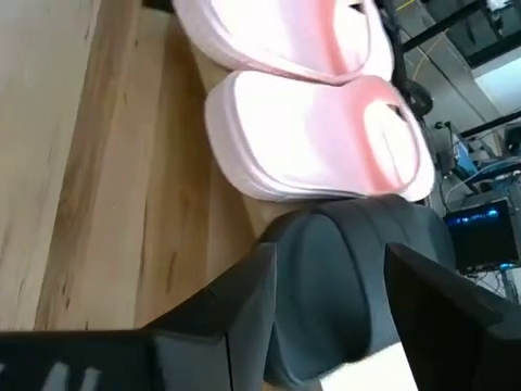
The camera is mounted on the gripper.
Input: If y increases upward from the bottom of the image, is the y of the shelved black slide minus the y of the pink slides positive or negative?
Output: negative
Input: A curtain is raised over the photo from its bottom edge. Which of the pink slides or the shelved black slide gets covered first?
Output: the shelved black slide
